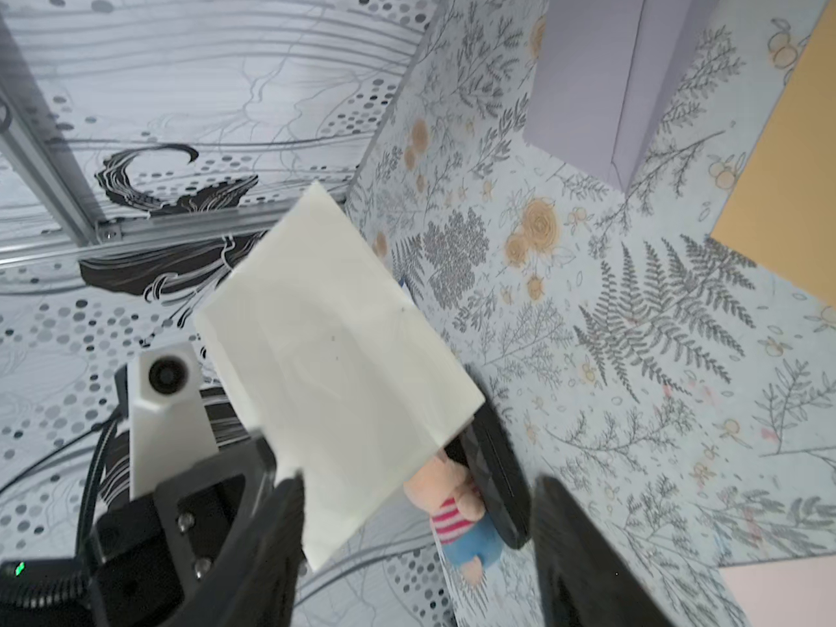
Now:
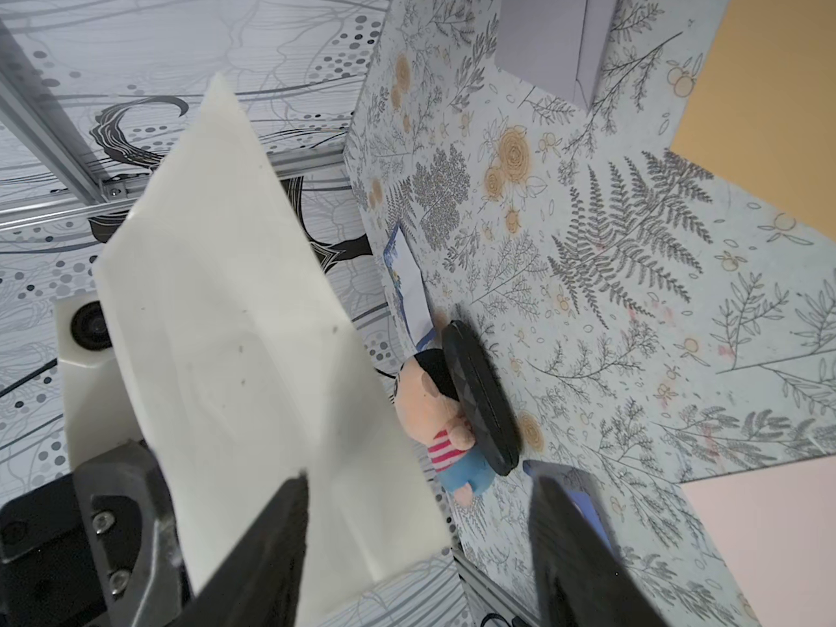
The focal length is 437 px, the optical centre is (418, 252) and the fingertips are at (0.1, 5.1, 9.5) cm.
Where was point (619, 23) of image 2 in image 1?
[659, 116]
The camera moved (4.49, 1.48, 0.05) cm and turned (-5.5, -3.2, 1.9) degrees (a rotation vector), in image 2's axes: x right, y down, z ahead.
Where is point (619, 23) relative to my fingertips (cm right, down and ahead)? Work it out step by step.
In image 1: (659, 116)
Lens distortion: small
Corrected for the turn = (659, 116) rotated by (5.5, 3.2, -1.9) degrees = (696, 54)
Shift in x = 696 - 619 = 77 px
Pixels from centre = 696 - 418 = 278 px
Depth = (focal length * move right - pixels from centre * move ahead) / shift = (437 * 4.49 - 278 * 0.05) / 77 = (1962.13 - 13.9) / 77 = 1948.23 / 77 = 25.3 cm
Right of the camera ~ 11.7 cm
Down from the camera ~ -12.4 cm
Offset = (right, down, depth) - fingertips = (11.7, -12.4, 25.3) - (0.1, 5.1, 9.5) = (11.6, -17.5, 15.8) cm
Between the fingers? no
